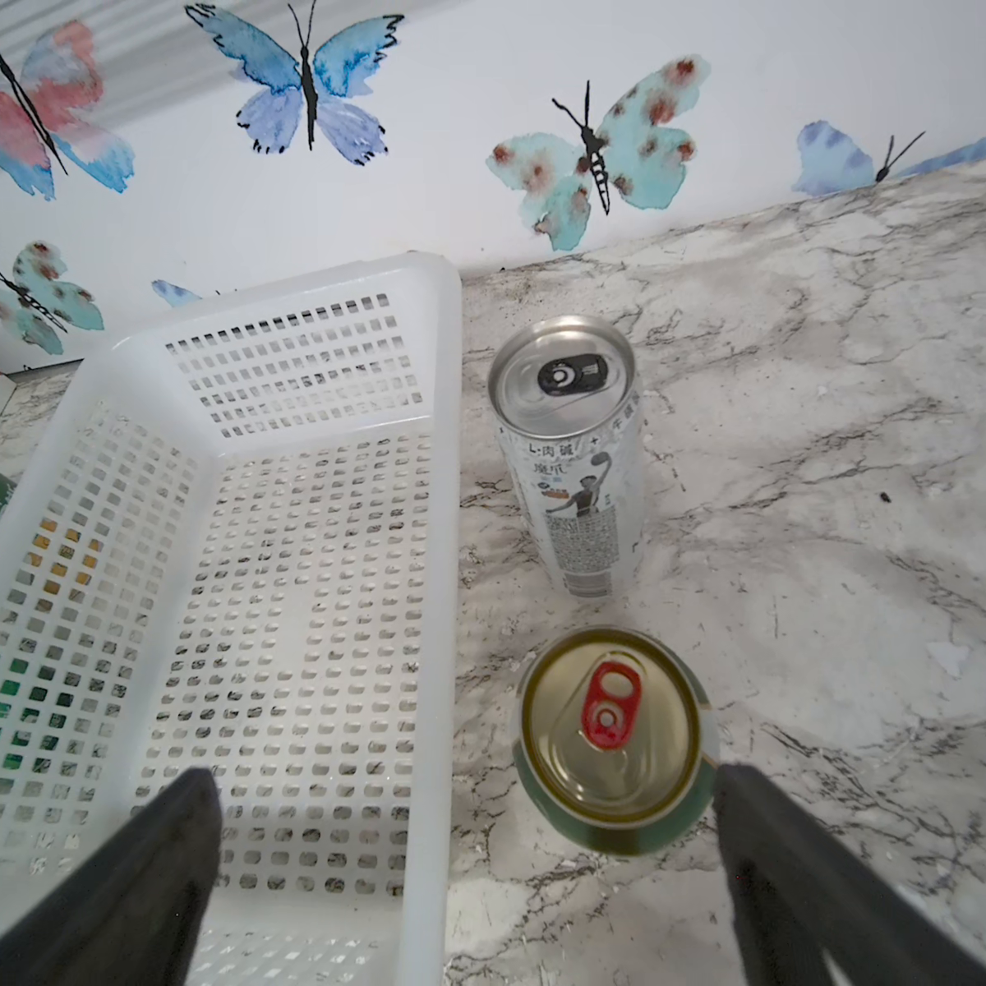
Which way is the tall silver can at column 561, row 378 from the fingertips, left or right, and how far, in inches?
Maybe 1.5in to the right.
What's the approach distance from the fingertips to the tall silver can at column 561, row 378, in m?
I'd say 0.134m.
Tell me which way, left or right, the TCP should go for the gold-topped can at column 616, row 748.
From what I can see, right.
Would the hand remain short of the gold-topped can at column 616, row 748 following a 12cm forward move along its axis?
no
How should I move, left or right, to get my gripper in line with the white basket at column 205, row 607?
left
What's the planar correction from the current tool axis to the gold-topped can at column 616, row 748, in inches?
The gripper should go 1.9in to the right and 1.9in down.
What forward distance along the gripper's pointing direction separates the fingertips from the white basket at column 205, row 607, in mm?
The white basket at column 205, row 607 is 230mm ahead.
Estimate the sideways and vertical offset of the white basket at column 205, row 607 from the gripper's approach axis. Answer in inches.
To center the white basket at column 205, row 607 on the tool axis, the gripper moves 6.5in to the left and 5.5in down.
